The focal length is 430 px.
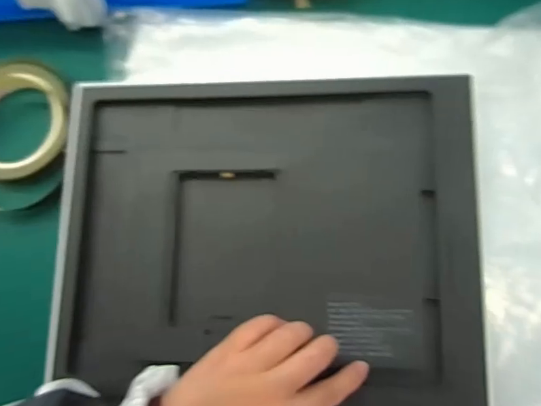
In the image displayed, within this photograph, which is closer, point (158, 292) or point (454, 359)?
point (454, 359)

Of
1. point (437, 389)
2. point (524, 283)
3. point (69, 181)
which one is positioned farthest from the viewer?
point (69, 181)

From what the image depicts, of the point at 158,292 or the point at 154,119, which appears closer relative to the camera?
the point at 158,292

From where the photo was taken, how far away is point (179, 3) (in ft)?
1.22

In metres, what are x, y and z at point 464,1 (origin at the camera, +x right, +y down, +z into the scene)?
(0.148, -0.151, 0.337)

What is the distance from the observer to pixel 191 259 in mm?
308

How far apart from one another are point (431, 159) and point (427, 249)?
6.4cm

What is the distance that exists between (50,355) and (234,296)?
0.454ft

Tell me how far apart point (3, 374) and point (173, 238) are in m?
0.28

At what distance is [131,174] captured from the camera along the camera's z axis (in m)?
0.33

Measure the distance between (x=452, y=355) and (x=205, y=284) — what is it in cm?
17.4

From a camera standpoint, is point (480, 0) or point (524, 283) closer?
point (524, 283)

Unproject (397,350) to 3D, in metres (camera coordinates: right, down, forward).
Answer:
(0.084, 0.098, 0.272)

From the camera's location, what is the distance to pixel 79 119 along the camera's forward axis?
344 mm

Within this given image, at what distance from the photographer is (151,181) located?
0.32m

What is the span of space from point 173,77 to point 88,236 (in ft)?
0.46

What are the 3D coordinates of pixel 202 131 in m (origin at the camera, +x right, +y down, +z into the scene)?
(-0.052, -0.053, 0.336)

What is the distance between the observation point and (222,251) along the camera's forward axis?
0.31 meters

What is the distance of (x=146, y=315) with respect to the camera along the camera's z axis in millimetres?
301

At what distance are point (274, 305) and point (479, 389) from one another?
0.14m

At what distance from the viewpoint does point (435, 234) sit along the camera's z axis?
28.8 centimetres

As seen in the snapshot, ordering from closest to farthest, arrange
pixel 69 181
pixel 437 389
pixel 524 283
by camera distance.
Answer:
pixel 437 389 → pixel 524 283 → pixel 69 181

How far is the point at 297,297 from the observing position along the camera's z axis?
29.5cm
